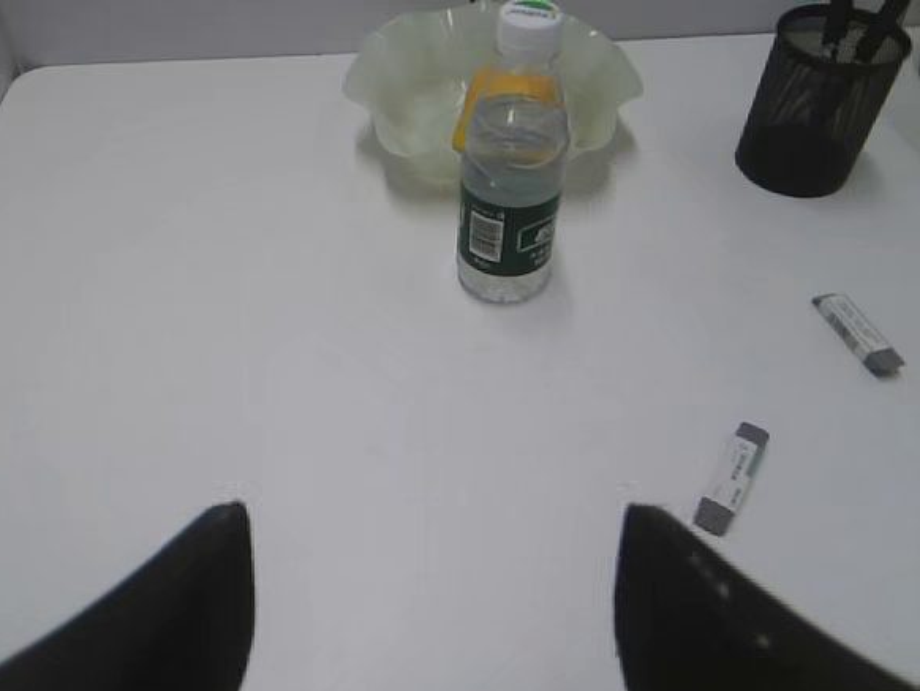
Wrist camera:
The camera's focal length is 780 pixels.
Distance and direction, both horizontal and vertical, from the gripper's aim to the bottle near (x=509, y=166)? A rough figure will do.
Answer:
2 inches to the right / 1 inch up
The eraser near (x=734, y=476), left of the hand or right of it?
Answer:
right
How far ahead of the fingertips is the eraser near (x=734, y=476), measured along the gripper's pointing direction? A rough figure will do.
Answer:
about 9 inches
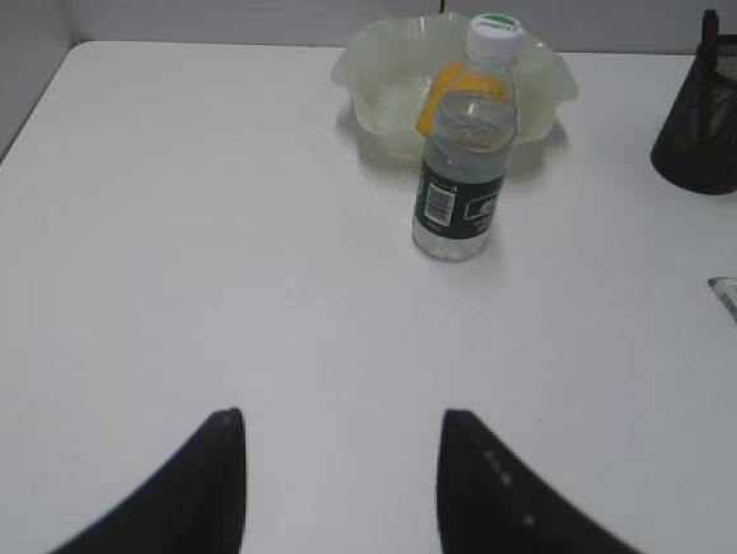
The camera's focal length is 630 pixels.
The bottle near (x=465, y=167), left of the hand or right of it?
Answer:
right
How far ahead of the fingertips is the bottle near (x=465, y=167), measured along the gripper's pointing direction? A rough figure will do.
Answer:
about 12 inches
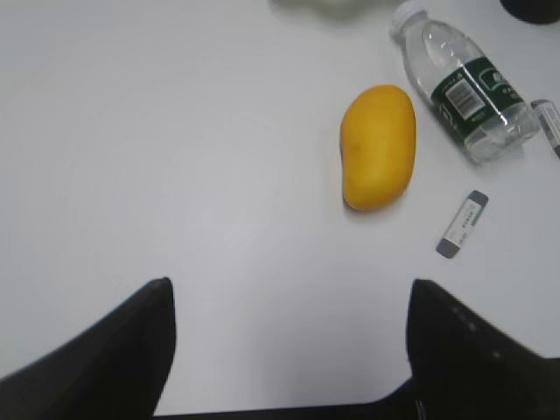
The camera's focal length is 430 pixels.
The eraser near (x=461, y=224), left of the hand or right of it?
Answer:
right
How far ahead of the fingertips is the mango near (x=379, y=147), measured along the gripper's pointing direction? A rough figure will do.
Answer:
about 10 inches
